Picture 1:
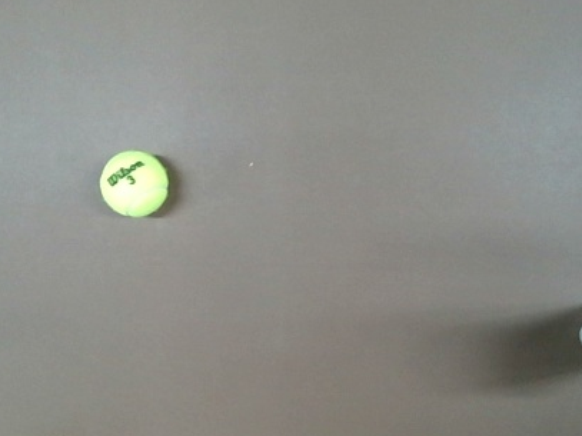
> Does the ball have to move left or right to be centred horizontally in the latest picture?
right
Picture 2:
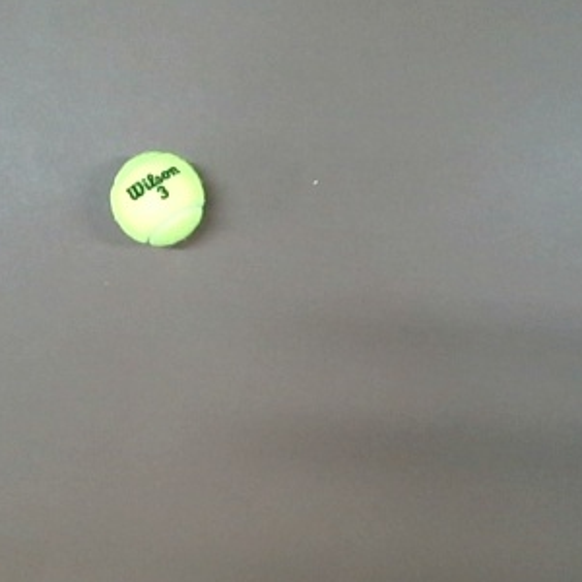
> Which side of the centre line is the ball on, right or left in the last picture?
left
